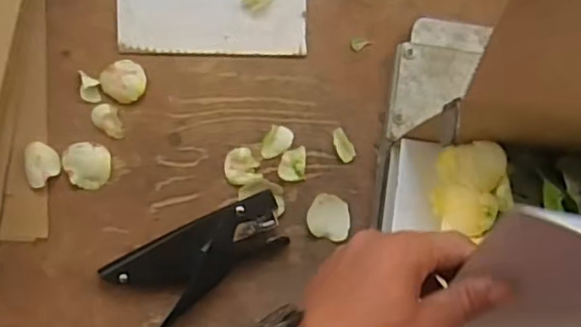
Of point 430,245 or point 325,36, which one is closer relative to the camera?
point 430,245

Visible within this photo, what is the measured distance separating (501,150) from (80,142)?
331 millimetres

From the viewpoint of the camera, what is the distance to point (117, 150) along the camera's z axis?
0.538 meters

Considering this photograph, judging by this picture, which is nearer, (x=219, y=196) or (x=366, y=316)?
(x=366, y=316)

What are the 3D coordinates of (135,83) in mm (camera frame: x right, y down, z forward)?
(-127, -64, 537)

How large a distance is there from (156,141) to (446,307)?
0.972ft

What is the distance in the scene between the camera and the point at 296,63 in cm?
55.2

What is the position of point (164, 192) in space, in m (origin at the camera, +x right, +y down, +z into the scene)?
(-0.106, 0.026, 0.539)

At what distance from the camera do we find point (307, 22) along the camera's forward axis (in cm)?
55.6

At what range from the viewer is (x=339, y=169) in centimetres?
54.9

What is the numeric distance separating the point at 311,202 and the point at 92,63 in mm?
216

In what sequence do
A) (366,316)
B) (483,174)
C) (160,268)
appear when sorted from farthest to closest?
(160,268)
(483,174)
(366,316)

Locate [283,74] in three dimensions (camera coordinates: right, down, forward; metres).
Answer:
(-0.006, -0.072, 0.550)

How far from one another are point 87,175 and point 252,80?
0.520 ft

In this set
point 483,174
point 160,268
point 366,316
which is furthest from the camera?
point 160,268

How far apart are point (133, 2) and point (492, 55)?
0.315 m

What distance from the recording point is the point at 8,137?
1.717ft

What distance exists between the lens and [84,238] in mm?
532

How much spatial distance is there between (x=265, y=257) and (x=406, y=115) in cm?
16.6

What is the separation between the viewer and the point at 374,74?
0.559 meters

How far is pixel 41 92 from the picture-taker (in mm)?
534

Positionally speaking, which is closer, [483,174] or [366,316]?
[366,316]

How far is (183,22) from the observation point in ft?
1.810
